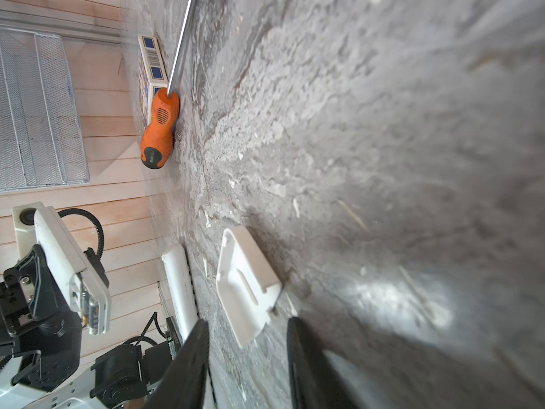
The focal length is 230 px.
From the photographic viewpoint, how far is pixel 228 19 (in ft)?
0.339

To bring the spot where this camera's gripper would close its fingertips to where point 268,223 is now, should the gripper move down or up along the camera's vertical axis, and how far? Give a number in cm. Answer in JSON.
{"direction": "up", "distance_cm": 4.1}

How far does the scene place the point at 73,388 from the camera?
37.1 centimetres

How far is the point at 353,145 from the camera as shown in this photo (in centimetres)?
6.3

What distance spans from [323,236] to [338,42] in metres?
0.052

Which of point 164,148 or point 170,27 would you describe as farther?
point 164,148

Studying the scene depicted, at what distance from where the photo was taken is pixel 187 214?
232 mm

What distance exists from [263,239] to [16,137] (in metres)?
0.689

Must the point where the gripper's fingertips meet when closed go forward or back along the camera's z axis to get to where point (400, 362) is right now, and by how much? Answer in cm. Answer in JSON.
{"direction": "back", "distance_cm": 3.1}

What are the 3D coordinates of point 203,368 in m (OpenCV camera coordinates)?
(-0.024, 0.053, 0.078)

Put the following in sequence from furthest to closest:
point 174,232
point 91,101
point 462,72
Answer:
point 91,101
point 174,232
point 462,72

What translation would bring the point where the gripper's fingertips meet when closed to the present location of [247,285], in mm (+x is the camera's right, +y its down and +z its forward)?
(-2, -9, 29)

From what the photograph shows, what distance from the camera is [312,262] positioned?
0.084 meters

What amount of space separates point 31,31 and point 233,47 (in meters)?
0.721

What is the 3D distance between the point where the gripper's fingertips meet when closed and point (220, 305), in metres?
0.097

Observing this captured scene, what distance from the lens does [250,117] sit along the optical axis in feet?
0.332

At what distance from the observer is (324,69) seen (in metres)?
0.066

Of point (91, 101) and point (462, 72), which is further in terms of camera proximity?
point (91, 101)

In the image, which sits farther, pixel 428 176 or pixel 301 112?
pixel 301 112

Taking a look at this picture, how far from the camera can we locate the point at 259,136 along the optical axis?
98 millimetres

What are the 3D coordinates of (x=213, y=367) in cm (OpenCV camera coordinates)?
(-6.4, 16.1, 23.8)

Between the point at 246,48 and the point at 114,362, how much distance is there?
21.12 inches

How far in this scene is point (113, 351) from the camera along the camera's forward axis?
1.363ft

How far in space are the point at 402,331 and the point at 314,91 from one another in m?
0.065

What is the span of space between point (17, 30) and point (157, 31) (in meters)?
0.545

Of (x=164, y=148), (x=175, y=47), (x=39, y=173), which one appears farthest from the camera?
(x=39, y=173)

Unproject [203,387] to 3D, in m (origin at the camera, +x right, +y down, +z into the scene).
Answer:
(-0.025, 0.061, 0.080)
